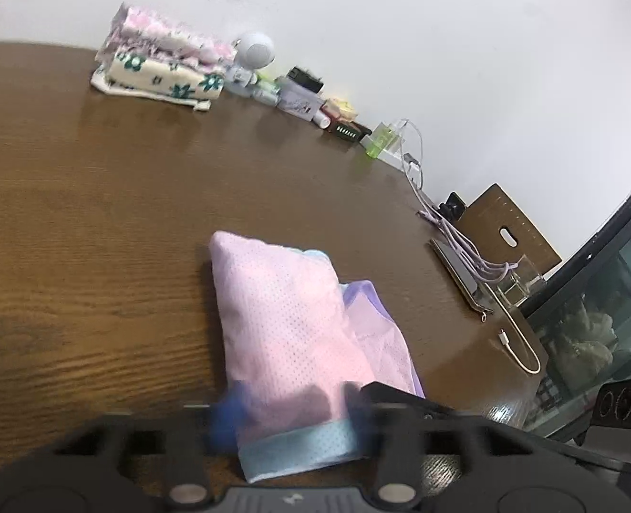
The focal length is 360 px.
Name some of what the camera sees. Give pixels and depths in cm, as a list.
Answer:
- brown wooden table (56, 228): 18.4 cm

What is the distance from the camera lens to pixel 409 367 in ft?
0.98

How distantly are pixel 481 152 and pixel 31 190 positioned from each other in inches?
62.41

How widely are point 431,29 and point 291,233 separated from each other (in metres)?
0.84

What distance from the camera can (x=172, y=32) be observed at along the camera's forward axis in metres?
0.36

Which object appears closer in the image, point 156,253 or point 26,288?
point 26,288

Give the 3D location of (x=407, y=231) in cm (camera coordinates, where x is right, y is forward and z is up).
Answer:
(15.5, 59.1, 4.4)

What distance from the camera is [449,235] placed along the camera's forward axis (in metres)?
0.72

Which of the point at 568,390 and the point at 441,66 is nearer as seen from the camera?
the point at 441,66

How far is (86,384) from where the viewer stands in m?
0.13

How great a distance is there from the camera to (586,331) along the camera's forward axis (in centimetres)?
204.7

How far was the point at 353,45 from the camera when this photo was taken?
2.485ft

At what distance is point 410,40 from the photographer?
810 mm

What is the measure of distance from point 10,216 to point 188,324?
0.468 feet

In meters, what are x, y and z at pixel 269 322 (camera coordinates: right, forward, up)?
(-0.024, 0.181, -0.034)

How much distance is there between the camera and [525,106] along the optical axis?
1285mm

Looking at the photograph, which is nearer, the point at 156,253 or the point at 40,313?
the point at 40,313

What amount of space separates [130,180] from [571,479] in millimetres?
317
